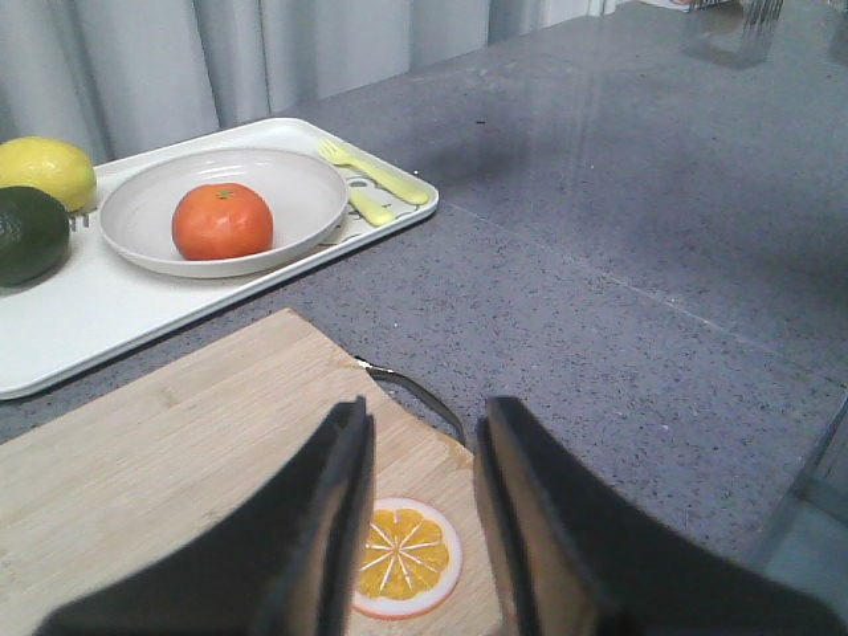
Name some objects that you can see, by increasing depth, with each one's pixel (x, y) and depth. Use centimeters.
- orange fruit: [411, 563]; 28.9 cm
- wooden cutting board: [106, 489]; 32.2 cm
- orange fruit: [224, 220]; 45.9 cm
- dark green avocado: [33, 224]; 46.0 cm
- white tray: [100, 306]; 46.1 cm
- yellow lemon: [58, 168]; 52.9 cm
- yellow knife: [370, 208]; 56.9 cm
- white plate: [308, 198]; 59.1 cm
- yellow fork: [331, 151]; 66.7 cm

